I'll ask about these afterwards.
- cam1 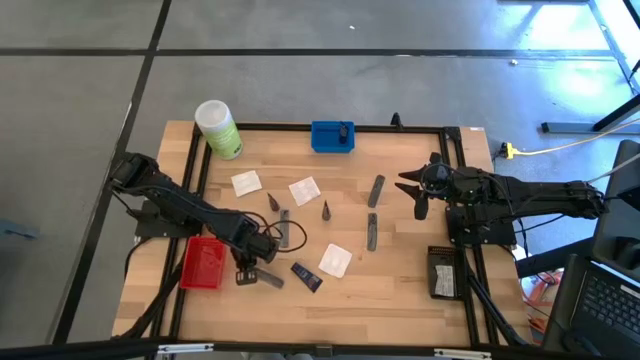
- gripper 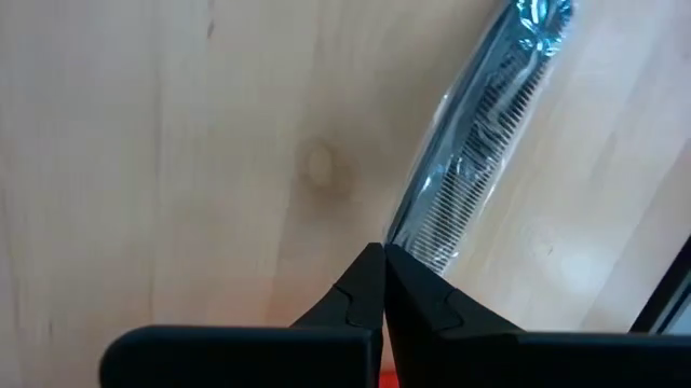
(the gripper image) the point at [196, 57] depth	0.113 meters
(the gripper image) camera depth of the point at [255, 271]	0.148 meters
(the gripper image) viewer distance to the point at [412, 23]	0.124 meters
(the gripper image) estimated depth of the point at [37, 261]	0.126 meters
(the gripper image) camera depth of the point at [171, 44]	0.110 meters
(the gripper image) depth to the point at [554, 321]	0.207 meters
